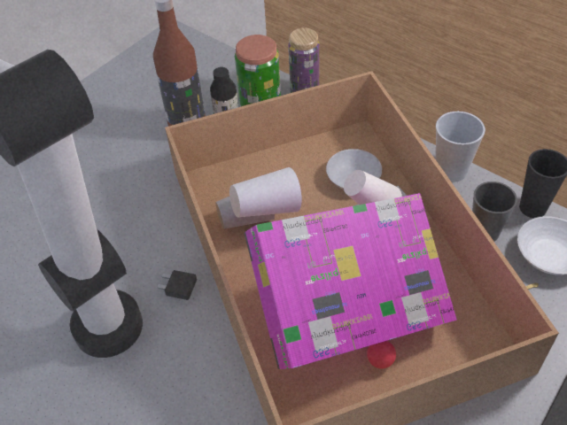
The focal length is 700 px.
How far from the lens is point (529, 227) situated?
1.190 m

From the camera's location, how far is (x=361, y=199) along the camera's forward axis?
3.761ft

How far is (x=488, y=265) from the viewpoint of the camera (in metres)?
1.080

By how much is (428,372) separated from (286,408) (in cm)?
21.8

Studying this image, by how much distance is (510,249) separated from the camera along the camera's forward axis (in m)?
1.192

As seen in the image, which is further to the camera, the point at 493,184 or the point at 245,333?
the point at 493,184

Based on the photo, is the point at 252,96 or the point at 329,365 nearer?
the point at 329,365

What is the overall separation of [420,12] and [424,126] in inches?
12.95

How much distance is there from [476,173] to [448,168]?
2.87 inches

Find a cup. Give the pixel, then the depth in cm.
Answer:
(267, 195), 112.6 cm

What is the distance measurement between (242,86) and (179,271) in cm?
41.7

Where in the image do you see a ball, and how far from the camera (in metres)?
[381, 354], 1.028 metres

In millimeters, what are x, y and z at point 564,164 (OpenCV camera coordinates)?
(467, -80, 1169)

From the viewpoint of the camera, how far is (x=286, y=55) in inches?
79.60

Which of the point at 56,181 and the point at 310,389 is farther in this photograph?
the point at 310,389

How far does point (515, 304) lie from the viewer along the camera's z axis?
3.395ft

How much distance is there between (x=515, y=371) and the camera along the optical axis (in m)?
1.002

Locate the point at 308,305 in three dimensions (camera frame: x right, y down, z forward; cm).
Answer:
(3.5, 12.8, 96.3)

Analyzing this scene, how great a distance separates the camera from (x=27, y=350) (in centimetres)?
110.3
